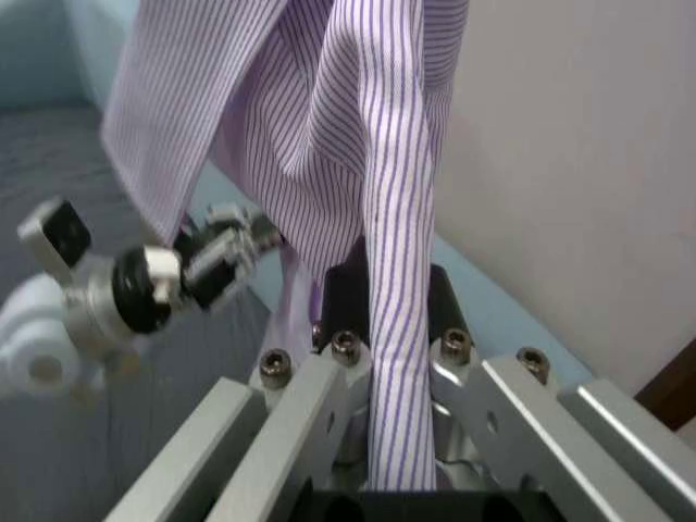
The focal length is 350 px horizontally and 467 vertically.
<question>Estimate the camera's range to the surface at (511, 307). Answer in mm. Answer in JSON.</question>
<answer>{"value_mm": 616}</answer>
